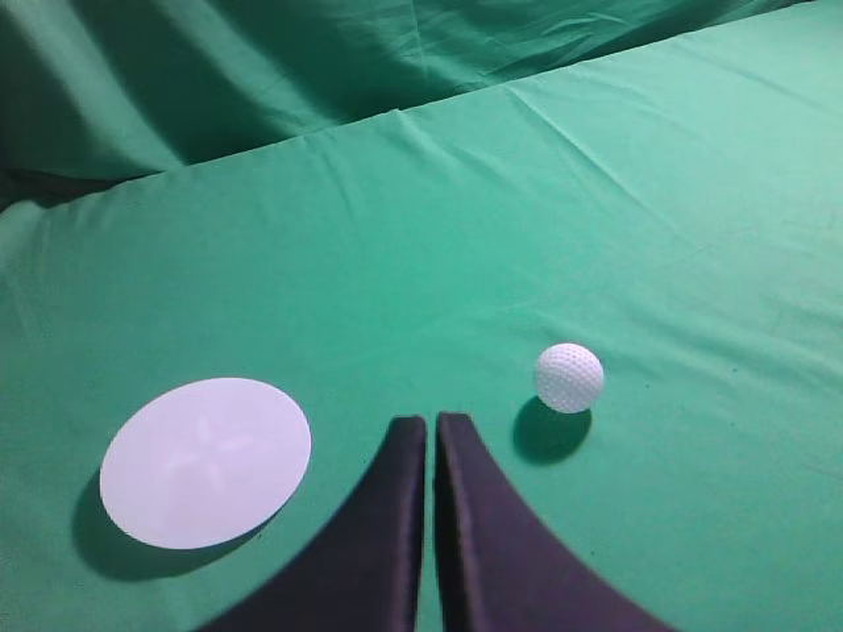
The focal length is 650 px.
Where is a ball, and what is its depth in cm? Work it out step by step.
Position in the image: (571, 378)
Edges: (570, 342), (570, 412)
Size in the image = 412 − 342 = 70 px
True size ≈ 4.0 cm
Distance from the camera = focal length × true size / size in the image = 650 × 4.0 / 70 = 37.1 cm
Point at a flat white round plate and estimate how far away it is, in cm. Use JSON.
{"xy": [206, 460], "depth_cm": 38.7}
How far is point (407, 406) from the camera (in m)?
0.407
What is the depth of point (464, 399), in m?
0.405
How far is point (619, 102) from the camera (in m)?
0.698
